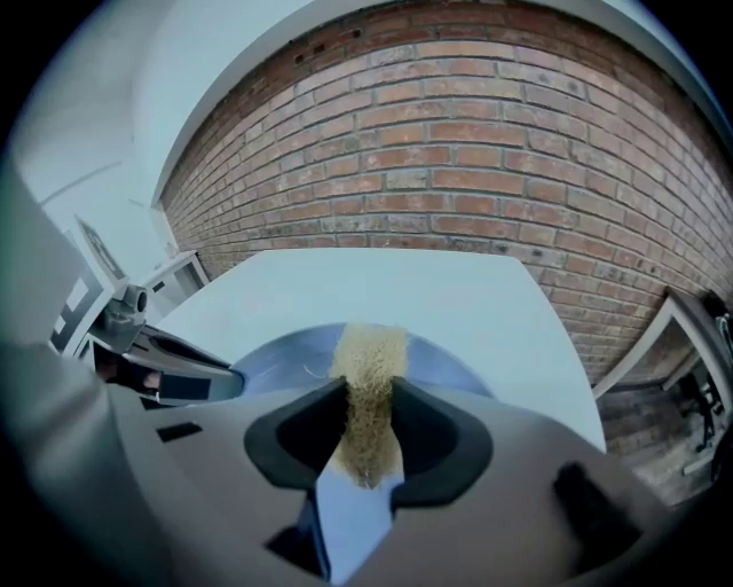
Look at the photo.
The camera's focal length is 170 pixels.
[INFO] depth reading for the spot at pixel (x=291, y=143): 44.5 centimetres
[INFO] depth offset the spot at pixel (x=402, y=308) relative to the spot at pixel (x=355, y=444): 15.1 centimetres
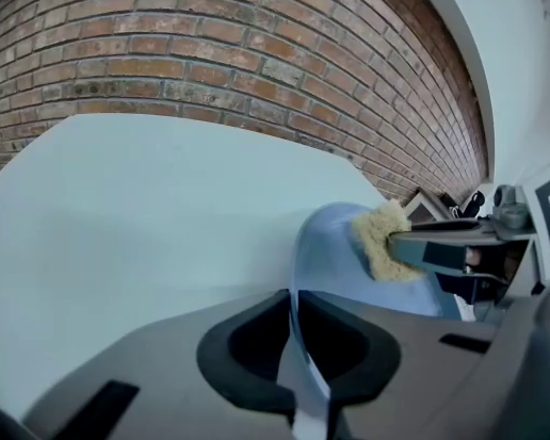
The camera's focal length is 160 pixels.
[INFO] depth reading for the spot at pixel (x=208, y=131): 30.6 centimetres
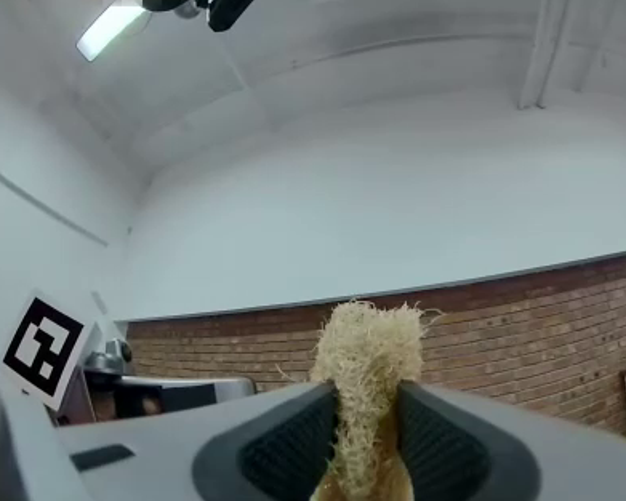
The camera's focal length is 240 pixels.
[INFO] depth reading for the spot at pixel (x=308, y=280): 142.6 centimetres
